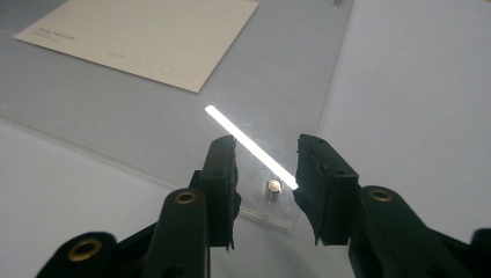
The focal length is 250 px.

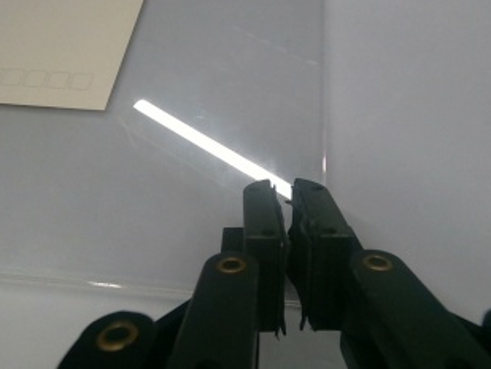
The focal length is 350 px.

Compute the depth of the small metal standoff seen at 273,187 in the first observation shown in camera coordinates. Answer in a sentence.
Its depth is about 0.147 m.
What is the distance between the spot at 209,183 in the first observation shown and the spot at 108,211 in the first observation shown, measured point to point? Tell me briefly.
About 0.096 m.
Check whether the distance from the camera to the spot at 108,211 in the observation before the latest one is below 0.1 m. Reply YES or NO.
NO
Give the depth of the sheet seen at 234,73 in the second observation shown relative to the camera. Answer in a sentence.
Its depth is about 0.155 m.
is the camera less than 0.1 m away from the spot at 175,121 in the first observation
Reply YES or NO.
NO
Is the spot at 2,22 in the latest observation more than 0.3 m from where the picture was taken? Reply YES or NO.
NO
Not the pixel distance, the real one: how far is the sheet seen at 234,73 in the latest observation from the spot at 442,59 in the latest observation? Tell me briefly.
0.095 m
